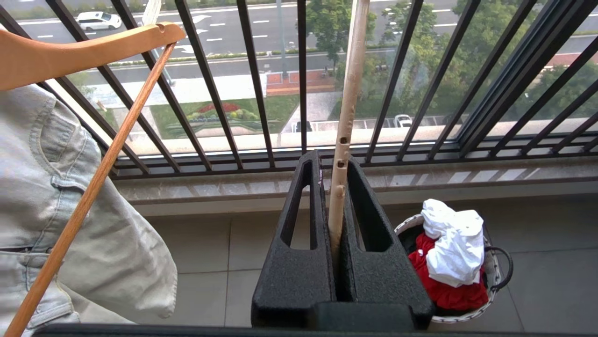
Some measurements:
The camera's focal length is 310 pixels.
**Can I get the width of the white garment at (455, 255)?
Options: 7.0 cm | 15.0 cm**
15.0 cm

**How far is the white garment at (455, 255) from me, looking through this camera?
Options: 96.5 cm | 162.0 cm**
96.5 cm

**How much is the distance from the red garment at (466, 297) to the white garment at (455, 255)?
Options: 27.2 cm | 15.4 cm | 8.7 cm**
15.4 cm

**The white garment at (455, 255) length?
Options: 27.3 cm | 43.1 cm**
27.3 cm

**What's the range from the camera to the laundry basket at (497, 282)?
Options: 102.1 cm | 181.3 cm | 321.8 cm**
102.1 cm

